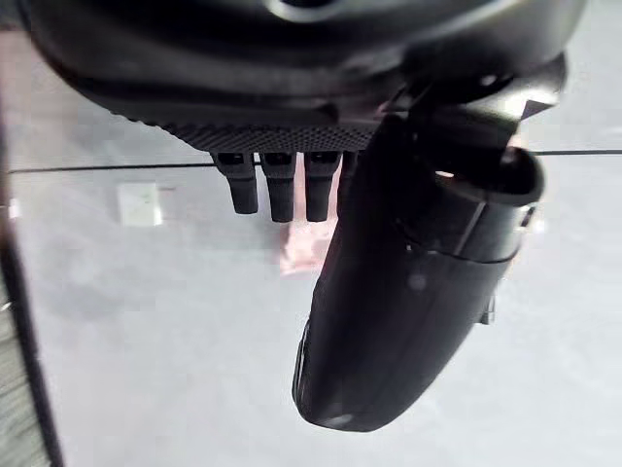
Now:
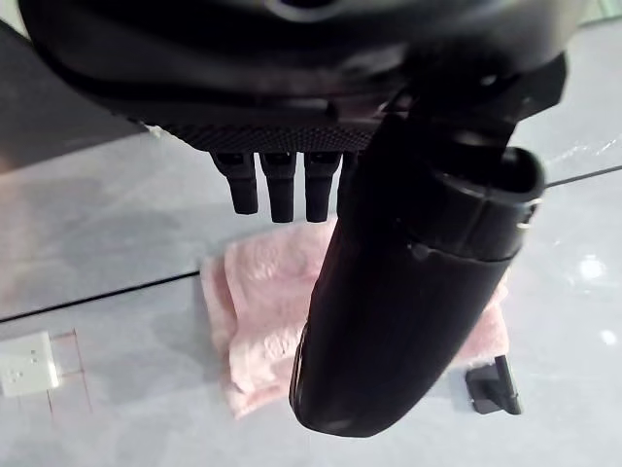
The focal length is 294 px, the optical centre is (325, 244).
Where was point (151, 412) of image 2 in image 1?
[221, 256]
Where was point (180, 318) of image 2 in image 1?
hidden
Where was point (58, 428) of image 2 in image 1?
[158, 251]
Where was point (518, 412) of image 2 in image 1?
hidden
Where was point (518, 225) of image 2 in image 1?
on the gripper
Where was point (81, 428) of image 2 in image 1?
[173, 255]
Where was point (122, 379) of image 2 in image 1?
[205, 231]
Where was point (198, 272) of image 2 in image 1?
hidden
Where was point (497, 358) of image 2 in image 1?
hidden
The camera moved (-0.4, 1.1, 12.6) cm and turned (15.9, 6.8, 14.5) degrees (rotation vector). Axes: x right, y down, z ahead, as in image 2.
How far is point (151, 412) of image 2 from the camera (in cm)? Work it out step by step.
Match in image 1: (221, 256)
Lens distortion: small
Without the rotation = (221, 256) rotated by (-15.9, -6.8, -14.5) degrees = (190, 377)
Shift in x = 190 - 151 = 39 px
Pixels from centre = 190 - 325 = -135 px
Depth = (focal length · move right - pixels from centre · move ahead) / shift = (294 · (-0.4) - (-135) · 12.6) / 39 = (-117.6 - (-1701)) / 39 = 1583.4 / 39 = 40.6 cm
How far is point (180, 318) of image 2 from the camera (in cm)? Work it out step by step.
Match in image 1: hidden, so can't triangulate
Depth by eye ≈ 42.3 cm
